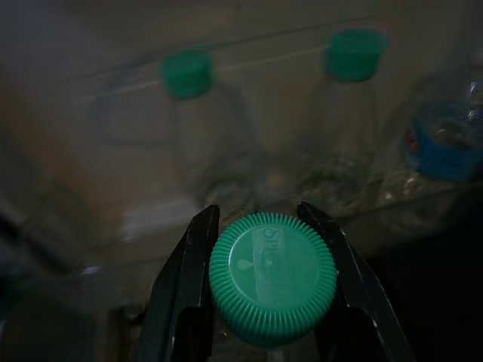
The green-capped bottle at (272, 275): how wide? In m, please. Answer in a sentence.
To fit around the green-capped bottle at (272, 275), the fingers should spread 0.029 meters.
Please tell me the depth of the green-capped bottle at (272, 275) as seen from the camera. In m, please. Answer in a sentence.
The z-distance from the camera to the green-capped bottle at (272, 275) is 0.069 meters.
